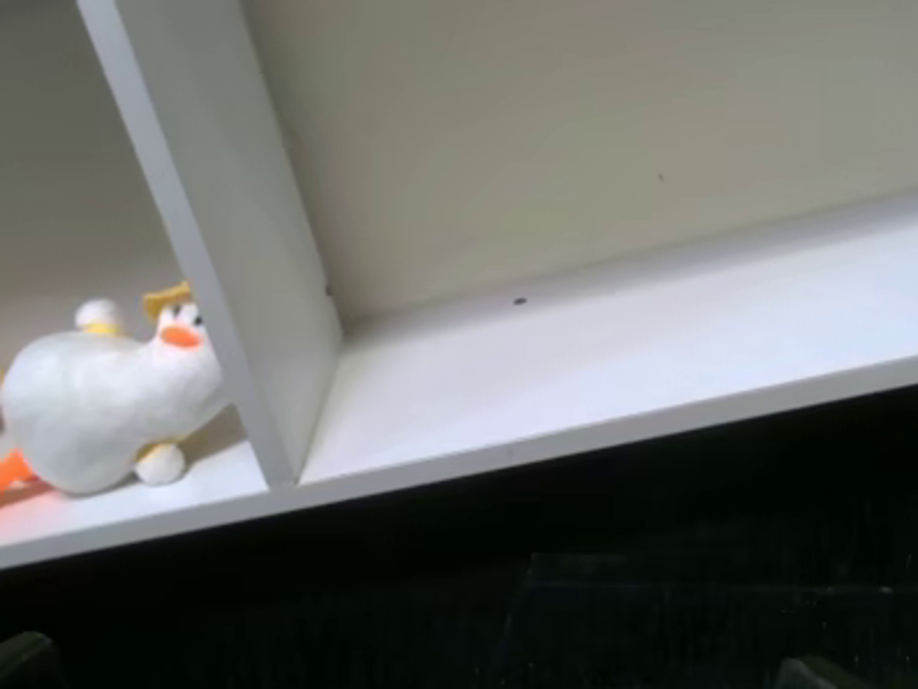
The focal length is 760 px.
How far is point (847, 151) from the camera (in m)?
0.444
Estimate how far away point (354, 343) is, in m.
0.451
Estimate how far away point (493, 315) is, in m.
0.438
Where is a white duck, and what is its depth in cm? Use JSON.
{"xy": [109, 396], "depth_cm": 33.6}
